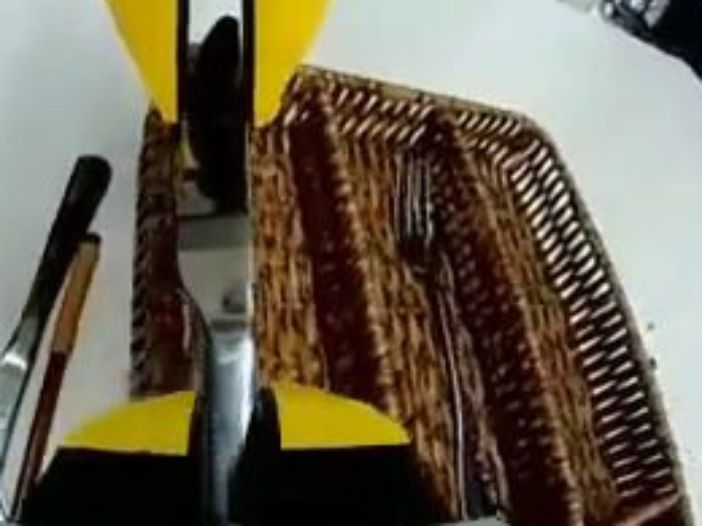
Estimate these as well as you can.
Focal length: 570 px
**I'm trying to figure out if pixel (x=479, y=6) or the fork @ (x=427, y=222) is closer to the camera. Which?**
Going with the fork @ (x=427, y=222).

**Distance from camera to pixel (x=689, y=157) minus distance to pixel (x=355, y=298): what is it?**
Close to 14.8 inches.

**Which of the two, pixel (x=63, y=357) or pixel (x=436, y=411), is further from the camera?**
Looks like pixel (x=436, y=411).

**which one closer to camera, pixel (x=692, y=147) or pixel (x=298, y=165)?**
Pixel (x=298, y=165) is closer.

